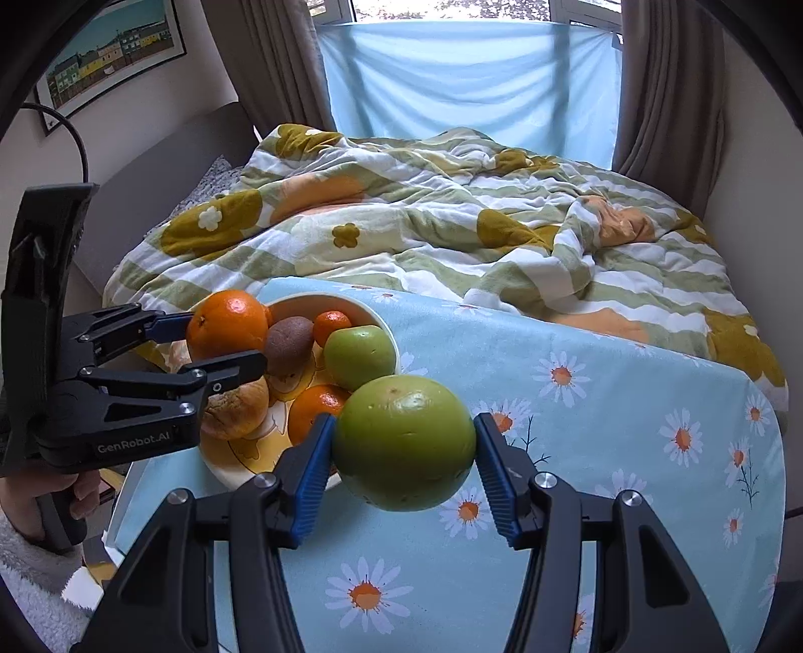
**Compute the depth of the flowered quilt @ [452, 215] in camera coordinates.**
I'd estimate 64.1 centimetres.

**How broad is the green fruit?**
Somewhere near 5.0 centimetres.

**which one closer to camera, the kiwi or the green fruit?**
The green fruit, it seems.

